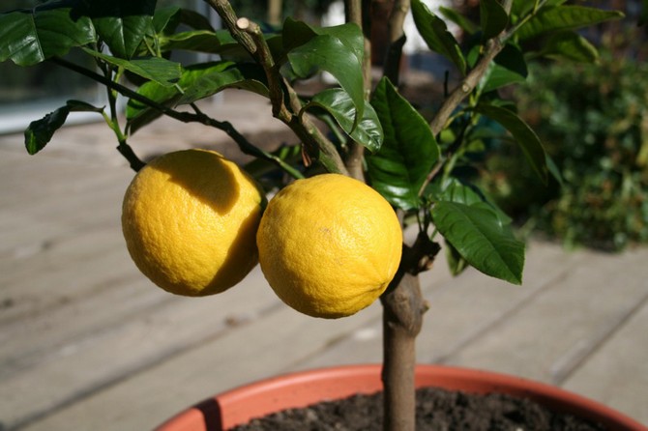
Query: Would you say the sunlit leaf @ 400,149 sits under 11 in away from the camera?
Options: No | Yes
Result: No
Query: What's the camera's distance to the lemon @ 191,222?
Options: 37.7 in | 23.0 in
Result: 23.0 in
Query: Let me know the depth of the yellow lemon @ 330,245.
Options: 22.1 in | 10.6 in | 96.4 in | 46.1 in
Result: 22.1 in
